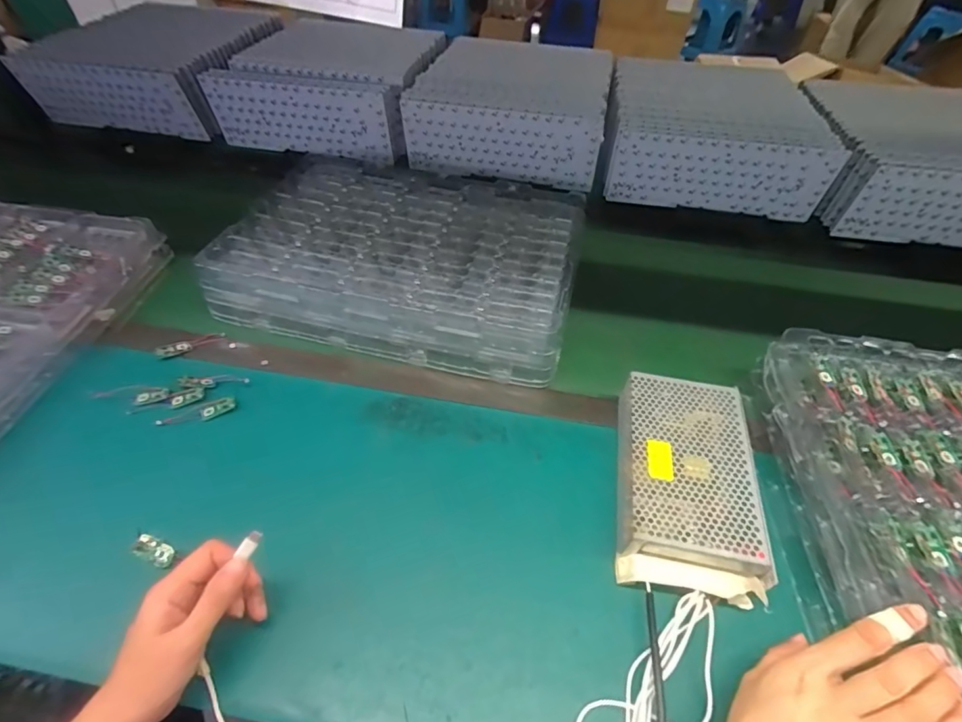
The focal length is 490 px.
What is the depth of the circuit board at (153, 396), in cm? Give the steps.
Edge pixels: (132, 401), (170, 391)
True size ~ 4.2 cm
Size in the image = sqrt((170 - 132)**2 + (401 - 391)**2) = 39 px
Depth = focal length * true size / size in the image = 490 * 4.2 / 39 = 52.8 cm
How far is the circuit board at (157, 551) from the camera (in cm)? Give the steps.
Edge pixels: (135, 540), (174, 562)
True size ~ 3.8 cm
Size in the image = sqrt((174 - 135)**2 + (562 - 540)**2) = 45 px
Depth = focal length * true size / size in the image = 490 * 3.8 / 45 = 41.4 cm
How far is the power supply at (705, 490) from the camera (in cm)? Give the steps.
Edge pixels: (696, 381), (696, 591)
True size ~ 19.8 cm
Size in the image = 591 - 381 = 210 px
Depth = focal length * true size / size in the image = 490 * 19.8 / 210 = 46.2 cm
